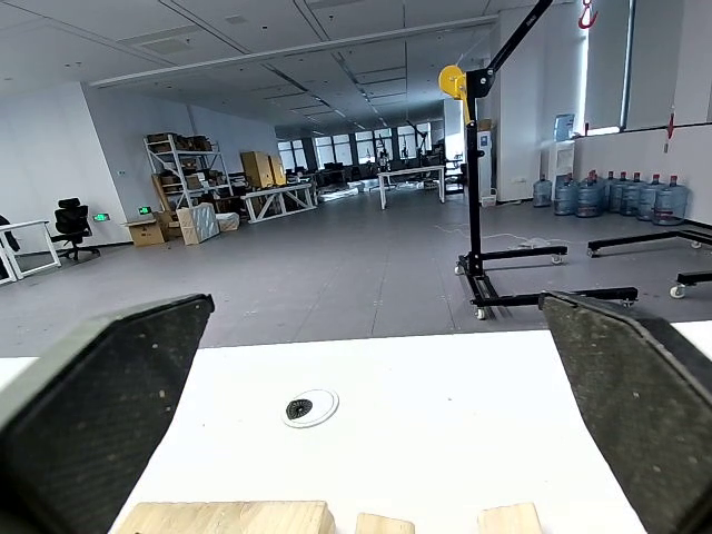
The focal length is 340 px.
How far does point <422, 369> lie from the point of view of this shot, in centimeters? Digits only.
38.6
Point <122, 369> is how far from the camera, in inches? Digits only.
2.7
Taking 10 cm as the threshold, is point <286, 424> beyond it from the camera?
yes
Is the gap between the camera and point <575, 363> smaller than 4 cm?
no
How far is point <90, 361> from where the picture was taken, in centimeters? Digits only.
6.1
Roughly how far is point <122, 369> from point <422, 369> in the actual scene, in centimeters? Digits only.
34.7
